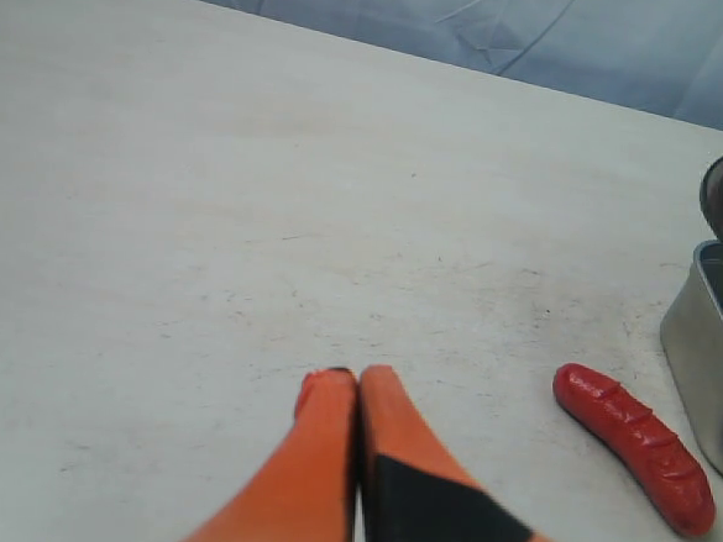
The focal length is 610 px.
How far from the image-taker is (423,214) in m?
0.438

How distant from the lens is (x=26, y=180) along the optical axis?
364mm

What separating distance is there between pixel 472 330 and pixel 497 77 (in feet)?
1.270

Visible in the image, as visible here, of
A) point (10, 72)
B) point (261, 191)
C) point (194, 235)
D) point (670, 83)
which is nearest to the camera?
point (194, 235)

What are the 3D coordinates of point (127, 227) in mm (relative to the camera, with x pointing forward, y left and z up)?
(356, 137, 25)

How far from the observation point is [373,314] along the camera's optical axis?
1.159 feet

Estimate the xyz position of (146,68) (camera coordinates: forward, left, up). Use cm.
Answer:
(49.4, 17.6, 16.6)

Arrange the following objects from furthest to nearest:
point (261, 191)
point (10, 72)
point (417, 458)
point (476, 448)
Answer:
point (10, 72), point (261, 191), point (476, 448), point (417, 458)

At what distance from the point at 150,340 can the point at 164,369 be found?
2.0 cm

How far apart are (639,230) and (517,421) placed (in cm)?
24.4

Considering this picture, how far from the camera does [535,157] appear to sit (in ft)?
1.770

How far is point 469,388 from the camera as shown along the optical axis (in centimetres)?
33.1

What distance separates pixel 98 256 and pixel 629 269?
356 mm

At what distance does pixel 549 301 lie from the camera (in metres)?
0.399

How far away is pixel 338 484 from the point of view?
7.8cm

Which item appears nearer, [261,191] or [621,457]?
[621,457]

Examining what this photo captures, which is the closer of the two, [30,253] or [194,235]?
[30,253]

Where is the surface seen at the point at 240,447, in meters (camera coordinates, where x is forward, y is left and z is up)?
(0.274, 0.054, -0.079)

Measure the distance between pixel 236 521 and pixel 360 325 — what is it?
27.6 cm

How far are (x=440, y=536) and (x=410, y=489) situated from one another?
1.1 cm

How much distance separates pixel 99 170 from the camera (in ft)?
1.268

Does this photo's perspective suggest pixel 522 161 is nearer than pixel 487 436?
No

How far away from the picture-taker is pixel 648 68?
0.707m
